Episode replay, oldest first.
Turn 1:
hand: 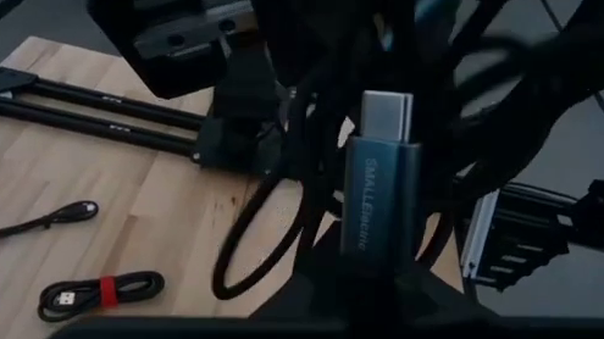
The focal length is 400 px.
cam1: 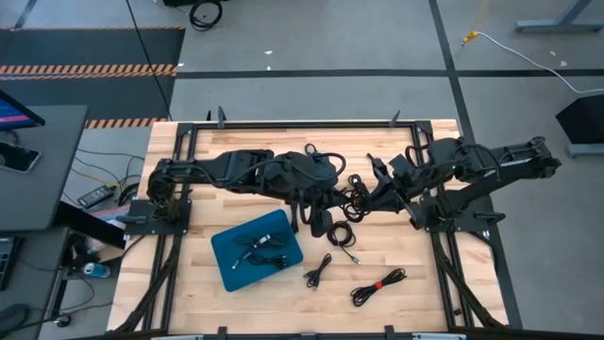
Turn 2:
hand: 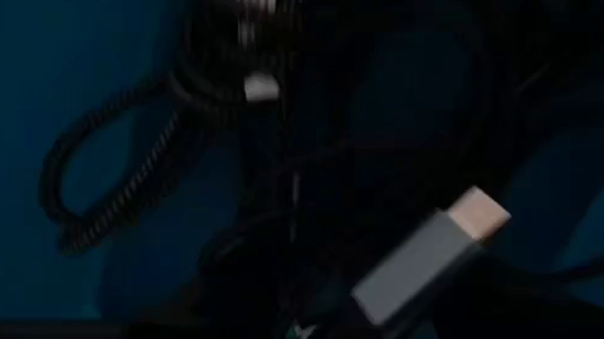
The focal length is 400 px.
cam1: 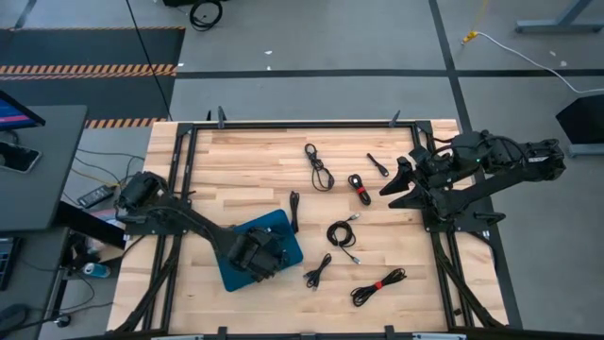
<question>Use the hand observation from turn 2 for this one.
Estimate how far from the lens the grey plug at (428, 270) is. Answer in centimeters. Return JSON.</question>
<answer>{"answer_cm": 8.2}</answer>
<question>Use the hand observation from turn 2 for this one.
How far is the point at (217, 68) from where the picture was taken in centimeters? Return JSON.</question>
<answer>{"answer_cm": 11.1}</answer>
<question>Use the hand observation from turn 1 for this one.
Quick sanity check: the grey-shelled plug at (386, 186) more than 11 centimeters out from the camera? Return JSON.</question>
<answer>{"answer": false}</answer>
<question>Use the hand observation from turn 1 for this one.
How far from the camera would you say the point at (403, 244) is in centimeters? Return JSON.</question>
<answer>{"answer_cm": 8.0}</answer>
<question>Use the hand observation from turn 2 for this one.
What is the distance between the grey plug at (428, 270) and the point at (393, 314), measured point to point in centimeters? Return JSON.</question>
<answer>{"answer_cm": 1.2}</answer>
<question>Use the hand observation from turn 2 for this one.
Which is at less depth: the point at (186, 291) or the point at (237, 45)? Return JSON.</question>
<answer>{"answer": "point at (186, 291)"}</answer>
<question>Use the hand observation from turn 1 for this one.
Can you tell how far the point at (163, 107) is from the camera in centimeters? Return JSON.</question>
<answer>{"answer_cm": 64.9}</answer>
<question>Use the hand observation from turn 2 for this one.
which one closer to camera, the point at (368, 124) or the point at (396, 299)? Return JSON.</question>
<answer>{"answer": "point at (396, 299)"}</answer>
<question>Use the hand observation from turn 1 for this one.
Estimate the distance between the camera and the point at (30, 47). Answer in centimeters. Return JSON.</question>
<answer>{"answer_cm": 68.6}</answer>
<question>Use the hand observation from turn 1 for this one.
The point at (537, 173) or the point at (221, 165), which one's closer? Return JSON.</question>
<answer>{"answer": "point at (221, 165)"}</answer>
